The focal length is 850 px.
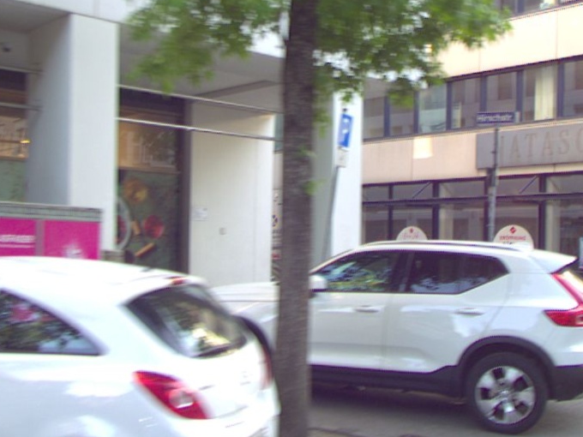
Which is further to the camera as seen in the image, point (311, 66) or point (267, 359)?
point (311, 66)

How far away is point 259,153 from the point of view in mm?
15340

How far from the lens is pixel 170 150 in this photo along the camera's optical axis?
1464cm

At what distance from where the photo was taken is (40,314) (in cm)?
463

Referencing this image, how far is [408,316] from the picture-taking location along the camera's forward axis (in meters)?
7.97

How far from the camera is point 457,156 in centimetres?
2634

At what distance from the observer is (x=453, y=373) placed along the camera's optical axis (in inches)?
307

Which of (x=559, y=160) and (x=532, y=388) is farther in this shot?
(x=559, y=160)

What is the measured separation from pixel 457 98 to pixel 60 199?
20043mm

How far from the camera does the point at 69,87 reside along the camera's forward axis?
29.5 ft

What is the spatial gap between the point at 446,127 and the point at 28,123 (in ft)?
62.2

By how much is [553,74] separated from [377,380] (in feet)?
62.0

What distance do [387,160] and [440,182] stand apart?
204 centimetres

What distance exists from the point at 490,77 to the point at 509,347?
1918 cm

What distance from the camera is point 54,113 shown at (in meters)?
9.23

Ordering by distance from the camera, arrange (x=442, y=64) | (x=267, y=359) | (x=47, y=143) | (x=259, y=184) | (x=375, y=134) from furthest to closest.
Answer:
(x=375, y=134) → (x=259, y=184) → (x=47, y=143) → (x=442, y=64) → (x=267, y=359)

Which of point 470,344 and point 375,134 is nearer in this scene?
point 470,344

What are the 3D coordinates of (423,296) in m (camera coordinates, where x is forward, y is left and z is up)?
(7.98, -1.23, -0.70)

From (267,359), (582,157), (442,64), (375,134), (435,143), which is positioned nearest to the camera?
(267,359)

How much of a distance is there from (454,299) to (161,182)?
7.37 m

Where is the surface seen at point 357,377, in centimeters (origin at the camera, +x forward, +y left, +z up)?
(815, -62, -147)

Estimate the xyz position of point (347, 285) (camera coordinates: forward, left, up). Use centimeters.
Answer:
(827, -53, -63)

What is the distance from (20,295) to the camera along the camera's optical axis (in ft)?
15.1
